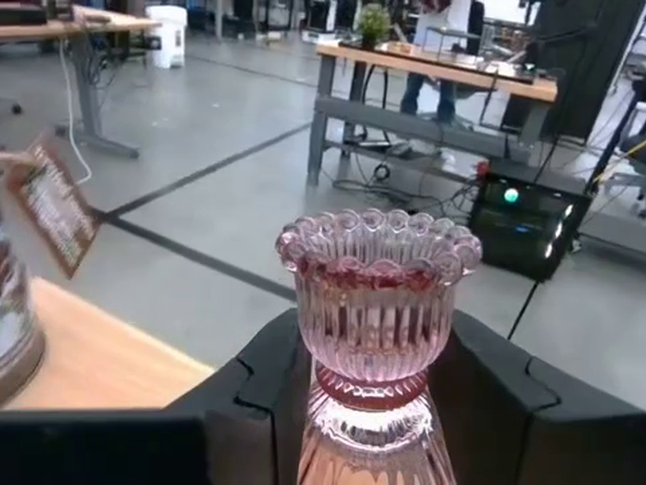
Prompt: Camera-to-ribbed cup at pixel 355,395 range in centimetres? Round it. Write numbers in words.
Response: eight centimetres

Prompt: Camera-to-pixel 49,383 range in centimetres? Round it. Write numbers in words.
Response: eighteen centimetres

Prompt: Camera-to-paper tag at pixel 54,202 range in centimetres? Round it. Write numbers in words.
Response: seventeen centimetres

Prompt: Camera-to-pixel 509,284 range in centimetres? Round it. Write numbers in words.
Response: two hundred thirteen centimetres

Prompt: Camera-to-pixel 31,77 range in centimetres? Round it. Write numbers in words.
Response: four hundred six centimetres

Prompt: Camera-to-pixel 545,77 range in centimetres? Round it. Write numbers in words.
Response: two hundred twenty-five centimetres

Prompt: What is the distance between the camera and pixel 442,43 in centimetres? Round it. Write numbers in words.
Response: two hundred fifty-nine centimetres

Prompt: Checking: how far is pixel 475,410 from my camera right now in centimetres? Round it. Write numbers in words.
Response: seven centimetres

